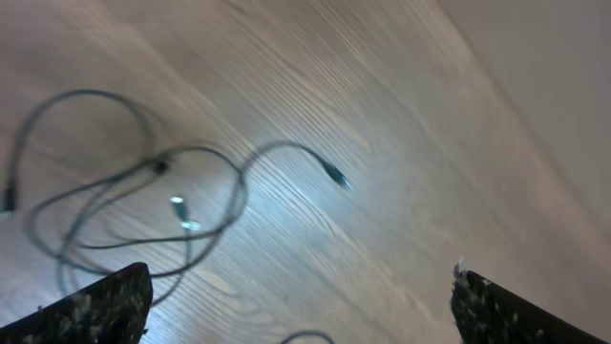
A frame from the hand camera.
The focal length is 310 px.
Need depth of the spot at (553, 259) from the camera.
Approx. 61.2 cm
Quick one: the spot at (35, 247) or the spot at (411, 242), which is farther out from the camera?
The spot at (411, 242)
Is the camera closer to the spot at (503, 229) than to the spot at (334, 16)?
Nope
What distance is the spot at (548, 29) from the camera at?
Approx. 47.4 cm
Kindly provide the distance between the spot at (553, 259) and the spot at (503, 229).
Approx. 15.2 cm
Tell me how far it is between the spot at (138, 32) and the spot at (334, 16).
Approx. 26.2 cm
How far away does the spot at (138, 32) sit from the point where this was shot?
Approx. 37.4 cm
